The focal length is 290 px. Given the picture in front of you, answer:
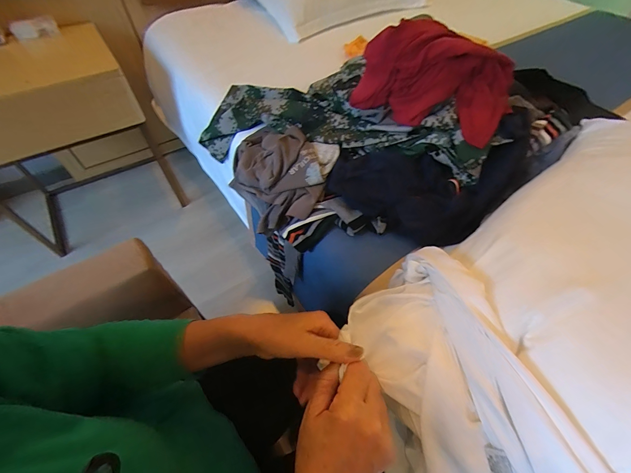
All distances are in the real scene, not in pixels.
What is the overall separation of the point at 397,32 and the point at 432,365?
0.541m

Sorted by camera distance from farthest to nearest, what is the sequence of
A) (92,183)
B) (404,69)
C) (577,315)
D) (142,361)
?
(92,183), (404,69), (142,361), (577,315)

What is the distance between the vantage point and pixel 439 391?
271 mm

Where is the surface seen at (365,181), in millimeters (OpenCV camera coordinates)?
(97, -106, 558)

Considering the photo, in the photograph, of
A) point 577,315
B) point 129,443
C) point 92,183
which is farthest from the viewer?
point 92,183

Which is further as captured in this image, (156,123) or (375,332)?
(156,123)

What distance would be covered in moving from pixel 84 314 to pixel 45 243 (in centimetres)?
98.5

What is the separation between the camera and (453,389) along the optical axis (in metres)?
0.266

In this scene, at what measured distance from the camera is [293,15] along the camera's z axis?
108.8 centimetres

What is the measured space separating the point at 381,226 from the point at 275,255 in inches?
14.19

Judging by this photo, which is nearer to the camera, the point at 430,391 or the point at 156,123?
the point at 430,391

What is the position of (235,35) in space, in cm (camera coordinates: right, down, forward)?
(-29.3, -73.4, 105.9)

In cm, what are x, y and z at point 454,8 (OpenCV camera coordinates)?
(64.4, -105.7, 134.5)

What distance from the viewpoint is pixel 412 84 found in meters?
0.533

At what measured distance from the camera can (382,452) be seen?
253 mm

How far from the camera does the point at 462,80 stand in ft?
1.690

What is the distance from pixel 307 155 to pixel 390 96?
193 mm

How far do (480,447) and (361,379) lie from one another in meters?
0.122

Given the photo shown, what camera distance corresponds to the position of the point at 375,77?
550 millimetres

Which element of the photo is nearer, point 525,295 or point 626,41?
point 525,295

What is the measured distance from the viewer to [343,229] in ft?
1.887

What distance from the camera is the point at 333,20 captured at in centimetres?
108.2

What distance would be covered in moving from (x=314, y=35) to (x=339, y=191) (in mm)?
829
